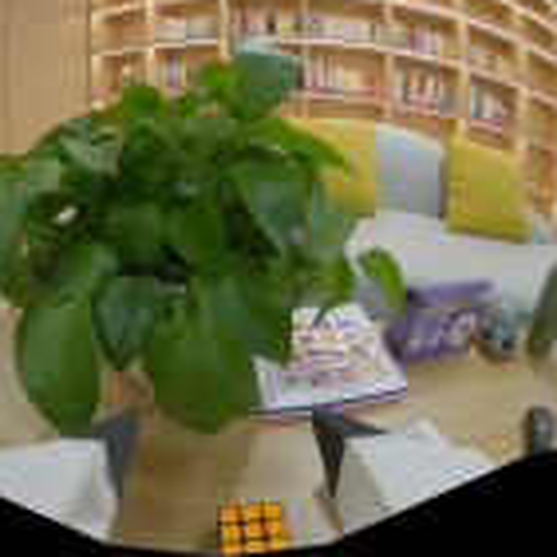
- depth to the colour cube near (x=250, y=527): 225 mm
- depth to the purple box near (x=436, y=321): 452 mm
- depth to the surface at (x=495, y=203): 1104 mm
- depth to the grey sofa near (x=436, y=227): 1170 mm
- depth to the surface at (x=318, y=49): 2062 mm
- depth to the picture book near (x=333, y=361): 445 mm
